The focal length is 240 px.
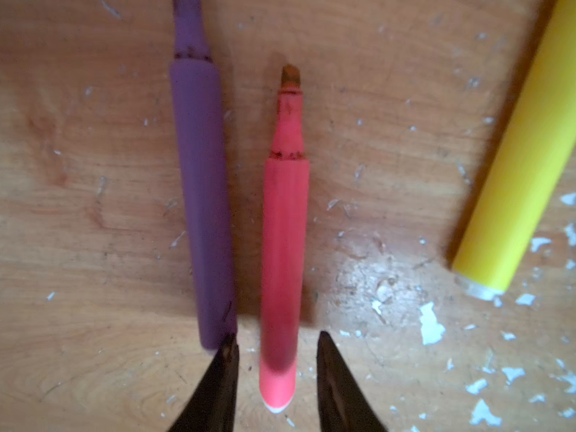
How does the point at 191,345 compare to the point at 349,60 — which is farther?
the point at 191,345

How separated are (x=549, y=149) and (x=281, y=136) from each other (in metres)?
0.08

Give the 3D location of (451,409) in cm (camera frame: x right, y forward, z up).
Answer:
(7.6, 12.2, -8.5)

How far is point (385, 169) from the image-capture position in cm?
8.9

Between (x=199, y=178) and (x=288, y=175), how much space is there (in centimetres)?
2.9

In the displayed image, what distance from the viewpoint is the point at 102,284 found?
101 mm

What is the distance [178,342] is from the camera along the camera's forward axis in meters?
0.11

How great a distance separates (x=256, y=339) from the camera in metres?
0.11

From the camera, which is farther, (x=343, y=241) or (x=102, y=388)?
(x=102, y=388)

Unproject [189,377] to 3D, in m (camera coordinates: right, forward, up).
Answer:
(-0.048, 0.116, -0.073)

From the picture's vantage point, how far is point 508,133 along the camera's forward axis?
0.08 meters

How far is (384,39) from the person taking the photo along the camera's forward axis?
0.08 metres

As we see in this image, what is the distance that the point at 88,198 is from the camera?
9.0 centimetres

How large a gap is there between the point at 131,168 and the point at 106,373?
98 millimetres

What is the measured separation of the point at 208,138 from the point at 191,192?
17 mm

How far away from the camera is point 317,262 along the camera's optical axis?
99mm

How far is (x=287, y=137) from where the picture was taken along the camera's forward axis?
75 millimetres

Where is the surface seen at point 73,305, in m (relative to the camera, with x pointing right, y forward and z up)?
(-0.097, 0.104, -0.038)

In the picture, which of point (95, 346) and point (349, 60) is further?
point (95, 346)

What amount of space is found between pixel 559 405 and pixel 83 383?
0.23 metres
